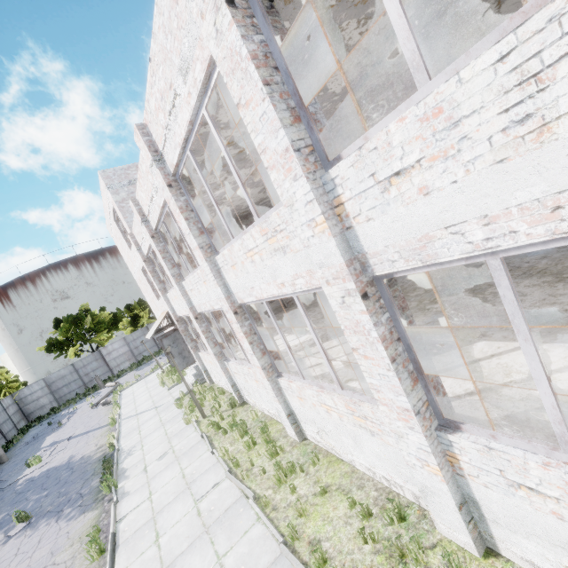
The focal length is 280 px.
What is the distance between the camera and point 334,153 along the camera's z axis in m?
3.46

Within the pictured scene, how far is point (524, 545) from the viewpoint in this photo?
336 cm

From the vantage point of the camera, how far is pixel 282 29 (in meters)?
3.32

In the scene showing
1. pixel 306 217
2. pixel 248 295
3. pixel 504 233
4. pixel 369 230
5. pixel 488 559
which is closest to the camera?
pixel 504 233

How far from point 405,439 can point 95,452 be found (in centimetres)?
1600

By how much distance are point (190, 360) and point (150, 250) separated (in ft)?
22.1

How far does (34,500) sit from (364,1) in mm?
19584

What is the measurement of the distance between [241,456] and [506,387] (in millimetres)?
6891

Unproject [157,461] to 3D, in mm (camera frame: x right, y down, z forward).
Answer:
(-4571, 6400, 10266)

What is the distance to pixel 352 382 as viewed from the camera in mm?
6953

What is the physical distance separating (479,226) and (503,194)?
0.93 ft

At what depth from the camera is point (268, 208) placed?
19.4 metres

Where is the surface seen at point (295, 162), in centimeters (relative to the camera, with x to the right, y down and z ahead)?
(13, -137, 322)

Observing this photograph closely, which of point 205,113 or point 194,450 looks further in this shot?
point 194,450

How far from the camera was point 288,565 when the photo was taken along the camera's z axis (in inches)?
190

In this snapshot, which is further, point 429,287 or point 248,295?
point 429,287

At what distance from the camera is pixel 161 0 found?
4.14m

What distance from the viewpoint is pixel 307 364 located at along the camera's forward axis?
9141 mm

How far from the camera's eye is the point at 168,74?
4.91m

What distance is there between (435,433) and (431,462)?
15.4 inches

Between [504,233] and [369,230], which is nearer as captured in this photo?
[504,233]

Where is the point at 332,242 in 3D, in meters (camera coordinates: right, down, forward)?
(0.57, -0.48, 3.32)

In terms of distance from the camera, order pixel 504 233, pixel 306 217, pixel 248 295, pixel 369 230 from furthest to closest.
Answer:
pixel 248 295, pixel 306 217, pixel 369 230, pixel 504 233
